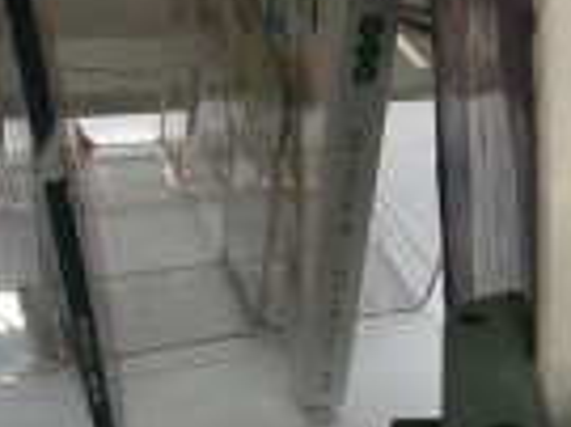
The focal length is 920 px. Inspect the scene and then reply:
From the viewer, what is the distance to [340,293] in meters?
0.318

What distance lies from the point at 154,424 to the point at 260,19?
150 mm

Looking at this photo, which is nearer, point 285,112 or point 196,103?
point 285,112

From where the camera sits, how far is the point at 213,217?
0.445 meters

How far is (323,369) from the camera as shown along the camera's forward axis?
0.341 m

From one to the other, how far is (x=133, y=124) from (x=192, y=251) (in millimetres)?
99

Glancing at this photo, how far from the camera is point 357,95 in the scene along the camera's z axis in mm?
270

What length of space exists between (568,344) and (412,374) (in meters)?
0.299

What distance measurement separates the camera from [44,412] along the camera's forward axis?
13.67 inches

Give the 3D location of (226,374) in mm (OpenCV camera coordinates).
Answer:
(-22, 64, 370)

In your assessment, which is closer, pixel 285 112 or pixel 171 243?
pixel 285 112

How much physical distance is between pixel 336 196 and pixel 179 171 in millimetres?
187

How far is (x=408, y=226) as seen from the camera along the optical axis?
18.15 inches

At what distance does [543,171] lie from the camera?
0.291 feet

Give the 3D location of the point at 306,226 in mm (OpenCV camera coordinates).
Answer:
(8, 5, 315)

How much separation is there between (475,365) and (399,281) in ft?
1.111

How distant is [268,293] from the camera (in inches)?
14.73

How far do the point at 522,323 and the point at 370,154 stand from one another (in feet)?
0.610

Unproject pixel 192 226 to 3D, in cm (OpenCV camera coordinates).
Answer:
(-4.0, 0.7, 43.9)

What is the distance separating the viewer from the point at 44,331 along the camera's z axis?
367mm
